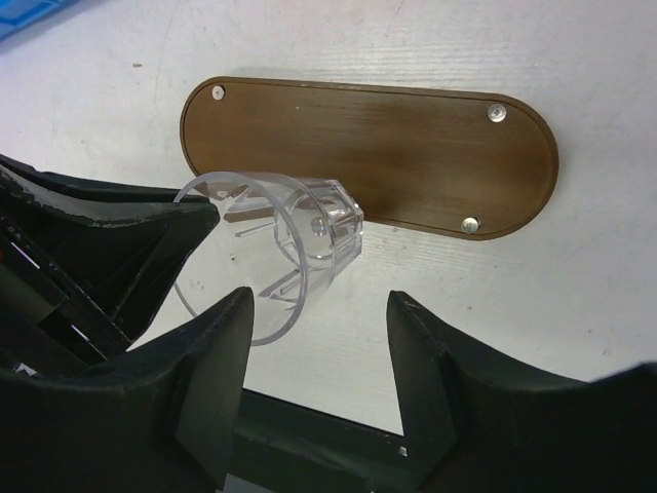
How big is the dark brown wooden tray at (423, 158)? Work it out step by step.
Real span ≈ 30.4 cm
Edge pixels: (182, 143), (557, 172)
Span in pixels = √((557 - 182)² + (172 - 143)²) = 376 px
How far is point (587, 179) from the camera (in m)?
0.275
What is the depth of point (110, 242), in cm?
15.4
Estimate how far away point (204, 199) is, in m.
0.206
